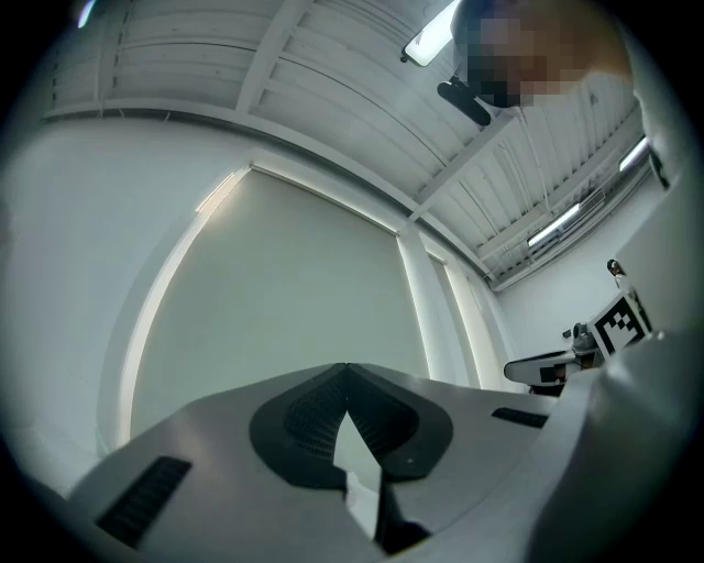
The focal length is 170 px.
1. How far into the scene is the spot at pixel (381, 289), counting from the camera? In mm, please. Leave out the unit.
1172
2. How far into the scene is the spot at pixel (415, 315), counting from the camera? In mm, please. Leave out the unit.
1257
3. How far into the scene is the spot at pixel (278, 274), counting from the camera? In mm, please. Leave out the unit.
778
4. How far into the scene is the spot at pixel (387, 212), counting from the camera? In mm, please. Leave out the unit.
1581
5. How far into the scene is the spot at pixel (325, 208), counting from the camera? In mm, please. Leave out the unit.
1304
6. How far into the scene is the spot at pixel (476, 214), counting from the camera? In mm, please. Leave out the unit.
1975
